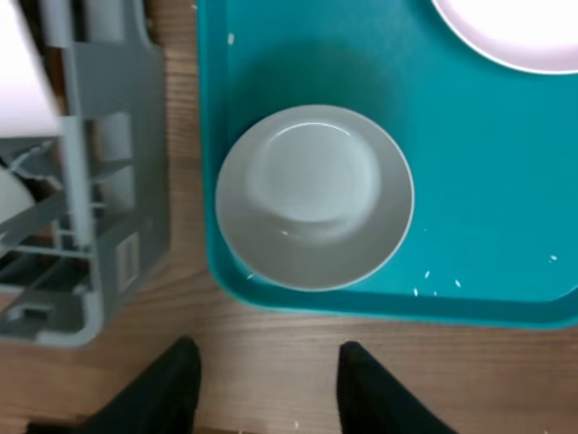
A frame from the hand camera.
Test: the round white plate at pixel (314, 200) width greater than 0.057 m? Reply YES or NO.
YES

